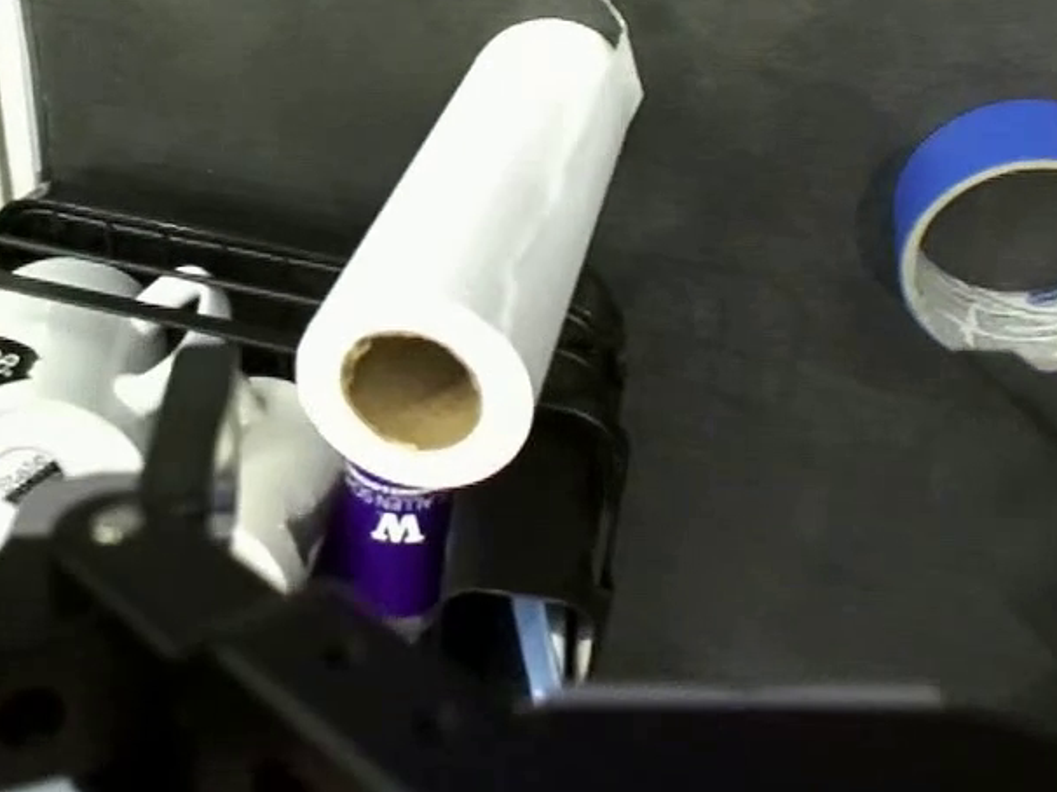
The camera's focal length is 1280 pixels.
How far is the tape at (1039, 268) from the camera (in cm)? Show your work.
Real size ≈ 9.6 cm
Edges: (1023, 99), (1050, 370)
Apparent size = √((1050 − 1023)² + (370 − 99)²) = 272 px
Distance = focal length × real size ÷ apparent size = 1280 × 9.6 ÷ 272 = 45.2 cm
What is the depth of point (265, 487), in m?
0.511
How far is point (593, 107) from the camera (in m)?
0.441
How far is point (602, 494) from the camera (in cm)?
48.1
